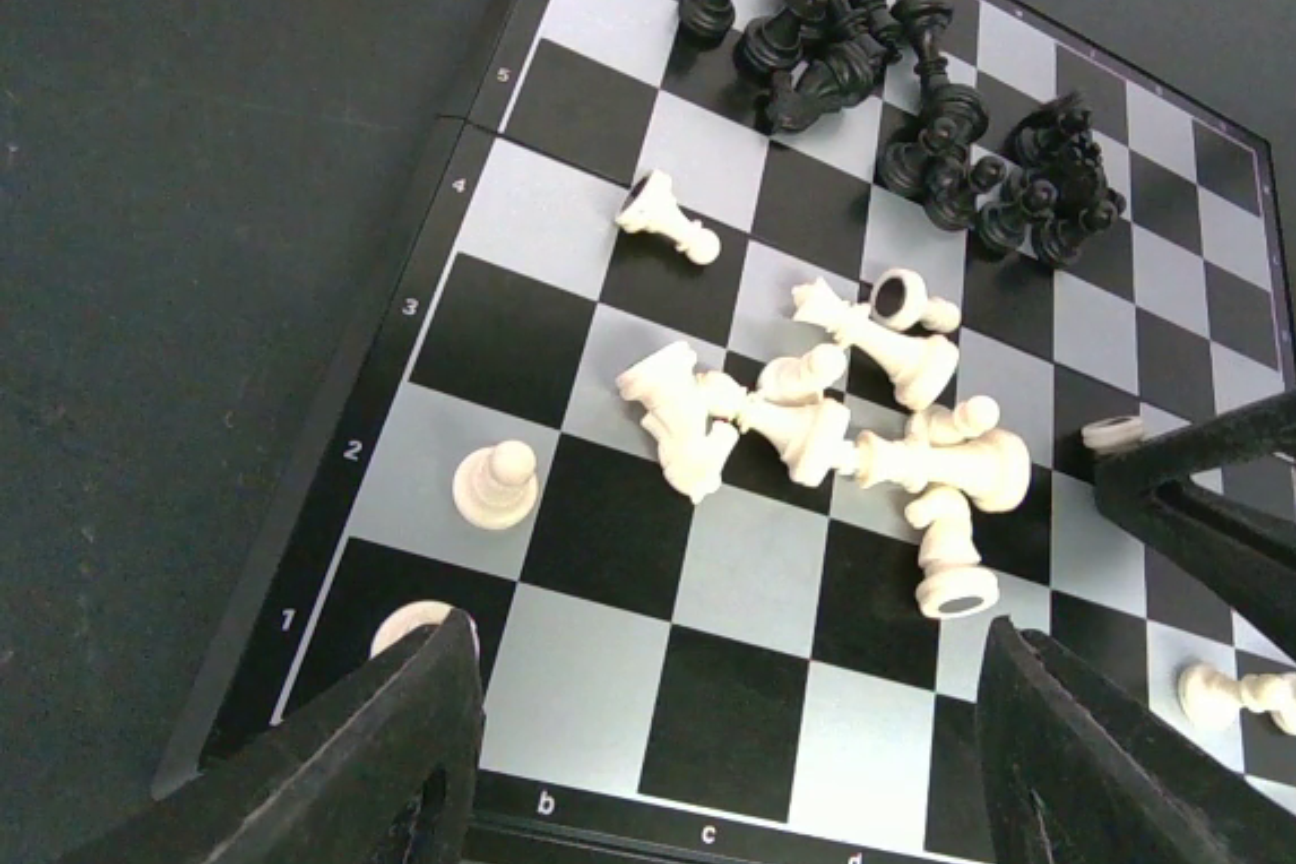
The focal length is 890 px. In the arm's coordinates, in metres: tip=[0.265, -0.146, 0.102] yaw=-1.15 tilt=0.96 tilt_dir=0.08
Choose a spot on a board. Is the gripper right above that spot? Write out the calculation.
Board: pixel (727, 702)
Spot straight below the gripper: (549, 718)
Error right in the picture ≈ 0.036 m
Error up in the picture ≈ 0.005 m
Picture right, in the arm's axes = (cos(yaw), sin(yaw)) = (cos(-1.15), sin(-1.15)) = (0.408, -0.913)
Picture up, in the arm's axes = (-sin(yaw), cos(yaw)) = (0.913, 0.408)
Move = error right × picture right + error up × picture up = 0.036 × (0.408, -0.913) + 0.005 × (0.913, 0.408) = (0.019, -0.031) m
New position = tip + move = (0.265, -0.146) + (0.019, -0.031) = (0.284, -0.177) m
Length of the move = √(0.019² + (-0.031)²) = 0.036 m
Lined up (within 0.02 m)? 0.036 ≥ 0.02, so no
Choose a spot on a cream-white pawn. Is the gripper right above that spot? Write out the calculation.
Cream-white pawn: pixel (650, 206)
Spot straight below the gripper: (549, 718)
Error right in the picture ≈ 0.010 m
Error up in the picture ≈ 0.106 m
Picture right, in the arm's axes = (cos(yaw), sin(yaw)) = (cos(-1.15), sin(-1.15)) = (0.408, -0.913)
Picture up, in the arm's axes = (-sin(yaw), cos(yaw)) = (0.913, 0.408)
Move = error right × picture right + error up × picture up = 0.010 × (0.408, -0.913) + 0.106 × (0.913, 0.408) = (0.101, 0.034) m
New position = tip + move = (0.265, -0.146) + (0.101, 0.034) = (0.366, -0.112) m
Length of the move = √(0.101² + 0.034²) = 0.107 m
Lined up (within 0.02 m)? 0.107 ≥ 0.02, so no
